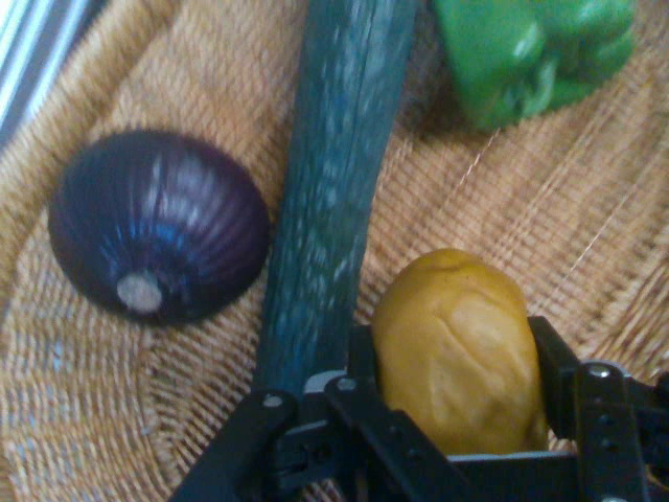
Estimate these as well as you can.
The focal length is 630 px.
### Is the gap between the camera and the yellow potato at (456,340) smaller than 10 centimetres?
no

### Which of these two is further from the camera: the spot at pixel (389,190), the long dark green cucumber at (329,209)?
the spot at pixel (389,190)

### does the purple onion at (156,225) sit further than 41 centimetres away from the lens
no

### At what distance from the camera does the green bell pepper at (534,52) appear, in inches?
8.5 inches

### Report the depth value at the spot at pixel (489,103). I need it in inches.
9.1 inches

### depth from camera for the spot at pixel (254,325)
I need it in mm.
268 millimetres

